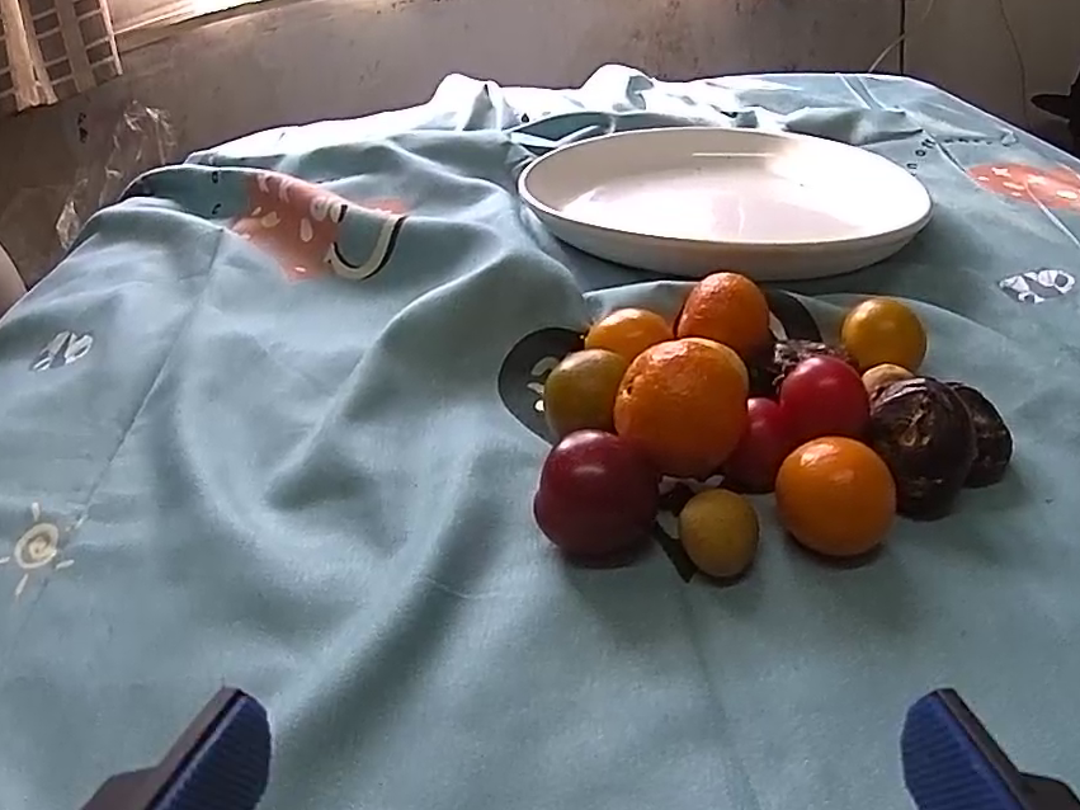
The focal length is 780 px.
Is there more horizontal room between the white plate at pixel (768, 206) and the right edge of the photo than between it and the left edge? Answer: no
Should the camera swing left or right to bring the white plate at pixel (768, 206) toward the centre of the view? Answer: right
